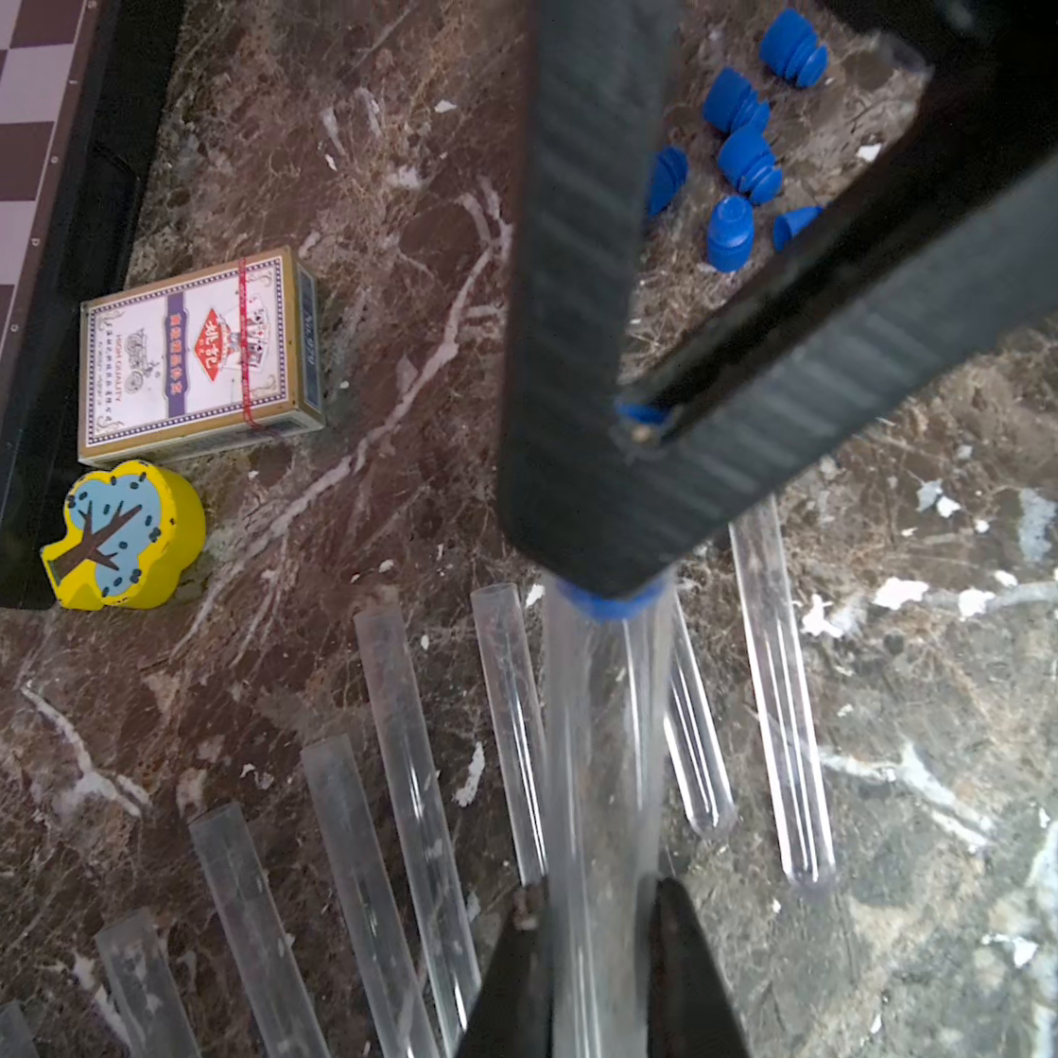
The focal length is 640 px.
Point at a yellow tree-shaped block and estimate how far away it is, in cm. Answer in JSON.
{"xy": [122, 536], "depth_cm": 22.6}
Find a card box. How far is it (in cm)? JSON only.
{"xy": [200, 357], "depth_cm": 22.7}
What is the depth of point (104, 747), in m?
0.232
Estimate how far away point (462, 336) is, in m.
0.231
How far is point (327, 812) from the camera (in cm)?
20.5
